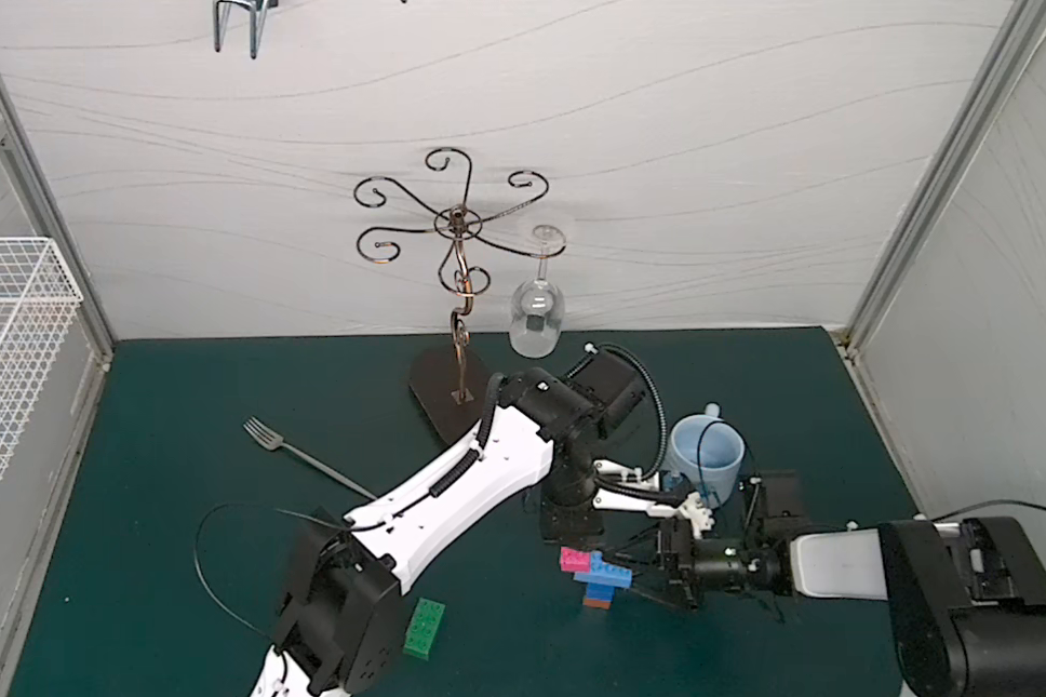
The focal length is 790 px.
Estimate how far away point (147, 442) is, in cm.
111.8
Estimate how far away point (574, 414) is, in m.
0.665
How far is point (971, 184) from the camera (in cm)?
102.1
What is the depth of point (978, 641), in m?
0.509
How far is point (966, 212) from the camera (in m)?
1.035
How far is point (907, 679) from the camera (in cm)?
55.1
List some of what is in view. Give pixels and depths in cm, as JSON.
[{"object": "copper stand pole", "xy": [458, 228], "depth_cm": 91.6}, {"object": "wine glass hanging", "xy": [538, 315], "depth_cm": 99.6}, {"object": "silver metal fork", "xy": [264, 434], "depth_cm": 113.3}]
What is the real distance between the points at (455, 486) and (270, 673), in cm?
20.8
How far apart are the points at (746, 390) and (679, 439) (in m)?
0.233
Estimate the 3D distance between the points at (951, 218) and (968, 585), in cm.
68.7
